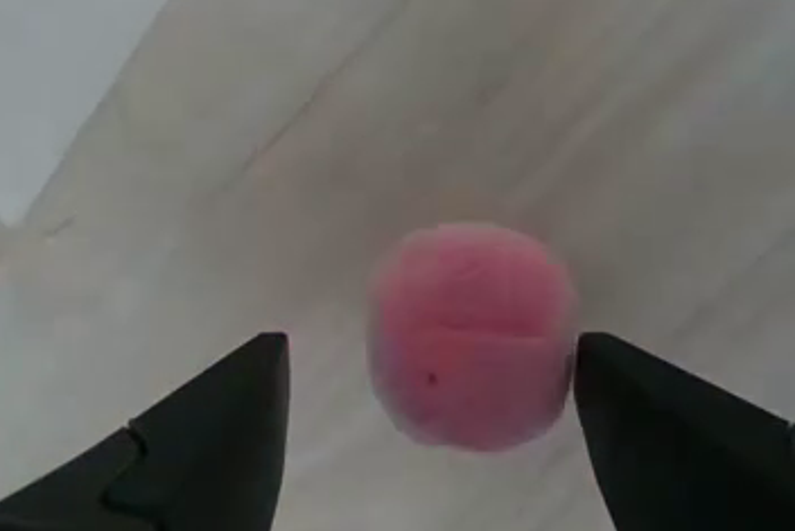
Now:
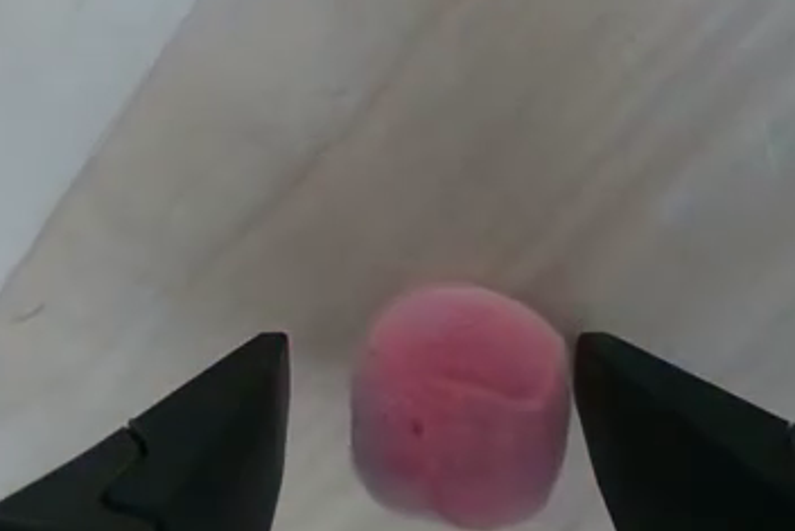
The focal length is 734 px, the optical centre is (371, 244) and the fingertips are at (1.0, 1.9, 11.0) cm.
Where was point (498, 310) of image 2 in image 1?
[502, 249]
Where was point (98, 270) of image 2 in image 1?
[124, 188]
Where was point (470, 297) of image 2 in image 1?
[476, 235]
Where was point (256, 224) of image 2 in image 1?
[272, 149]
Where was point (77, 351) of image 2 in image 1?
[105, 266]
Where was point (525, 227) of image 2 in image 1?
[527, 155]
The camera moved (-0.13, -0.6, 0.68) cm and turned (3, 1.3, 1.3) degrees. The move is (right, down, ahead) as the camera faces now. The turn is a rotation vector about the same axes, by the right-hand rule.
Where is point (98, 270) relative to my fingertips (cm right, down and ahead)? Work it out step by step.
Match in image 1: (124, 188)
Lens distortion: small
With the camera's turn undone = (124, 188) rotated by (-3, -1.3, -1.3) degrees = (105, 232)
Disparity in y = 232 - 270 = -38 px
Pixels from centre = 232 - 244 = -12 px
Depth = (focal length · move down - pixels from centre · move ahead) / disparity = (734 · (-0.6) - (-12) · 0.68) / (-38) = (-440.4 - (-8.16)) / (-38) = -432.24 / (-38) = 11.4 cm
Right of the camera = (x - centre x) · depth / focal length = (98 - 371) · 11.4 / 734 = -4.2 cm
Down from the camera = (y - centre y) · depth / focal length = (270 - 244) · 11.4 / 734 = 0.4 cm
Offset = (right, down, depth) - fingertips = (-4.2, 0.4, 11.4) - (1.0, 1.9, 11.0) = (-5.2, -1.5, 0.4) cm
Is that point where the fingertips would close? no
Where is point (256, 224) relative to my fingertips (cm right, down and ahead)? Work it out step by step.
Match in image 1: (272, 149)
Lens distortion: small
With the camera's turn undone = (272, 149) rotated by (-3, -1.3, -1.3) degrees = (254, 190)
Disparity in y = 190 - 224 = -34 px
Pixels from centre = 190 - 244 = -54 px
Depth = (focal length · move down - pixels from centre · move ahead) / disparity = (734 · (-0.6) - (-54) · 0.68) / (-34) = (-440.4 - (-36.72)) / (-34) = -403.68 / (-34) = 11.9 cm
Right of the camera = (x - centre x) · depth / focal length = (256 - 371) · 11.9 / 734 = -1.9 cm
Down from the camera = (y - centre y) · depth / focal length = (224 - 244) · 11.9 / 734 = -0.3 cm
Offset = (right, down, depth) - fingertips = (-1.9, -0.3, 11.9) - (1.0, 1.9, 11.0) = (-2.9, -2.2, 0.9) cm
Is that point where the fingertips would close? no
